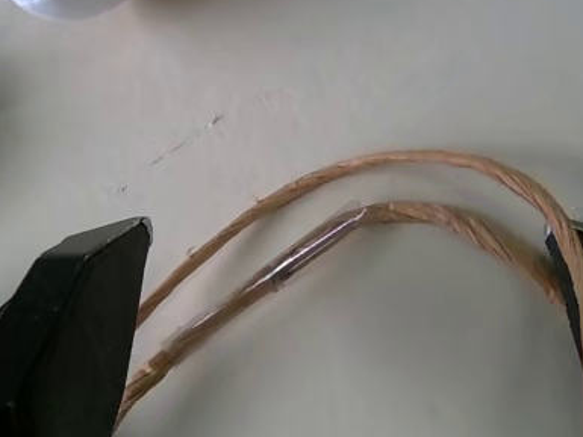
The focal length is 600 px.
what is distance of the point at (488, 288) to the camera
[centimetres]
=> 10.9 cm
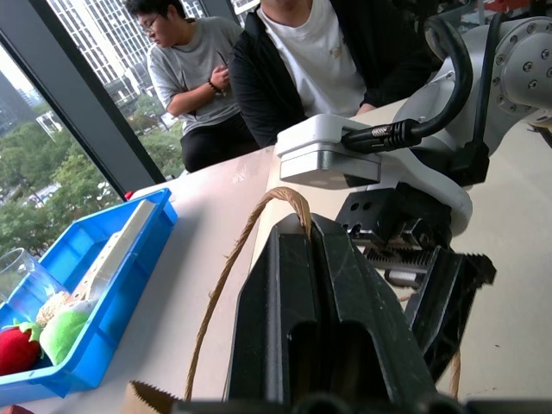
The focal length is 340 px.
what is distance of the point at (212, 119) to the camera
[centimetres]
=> 129.1 cm
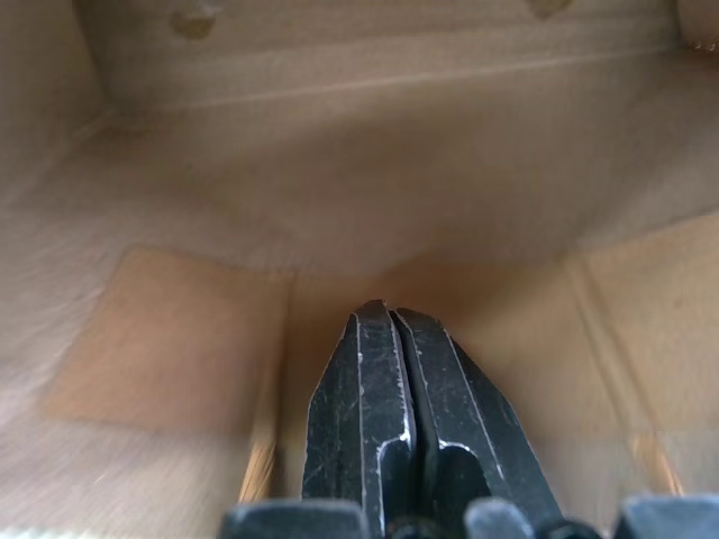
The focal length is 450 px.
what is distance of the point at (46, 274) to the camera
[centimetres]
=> 10.3 cm
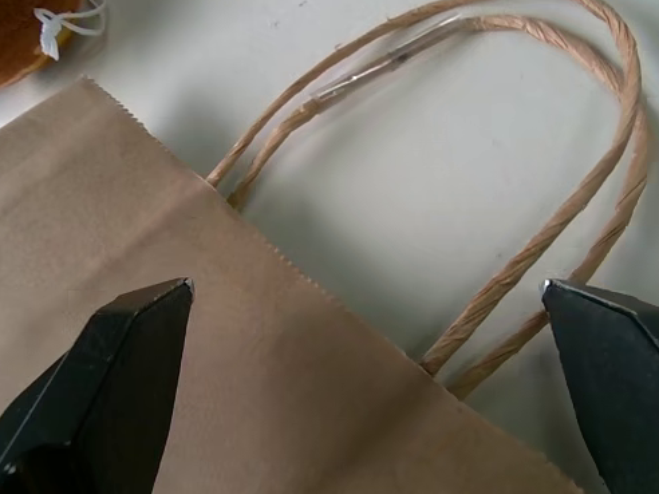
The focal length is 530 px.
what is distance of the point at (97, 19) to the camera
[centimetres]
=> 21.3 cm
